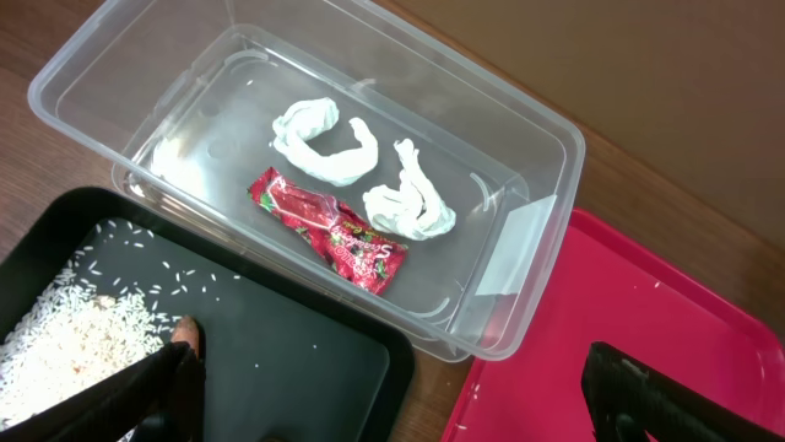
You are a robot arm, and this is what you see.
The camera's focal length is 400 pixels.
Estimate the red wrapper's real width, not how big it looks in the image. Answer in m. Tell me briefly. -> Best guess: 0.043 metres.
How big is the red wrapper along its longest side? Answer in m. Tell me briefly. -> 0.133 metres end to end.
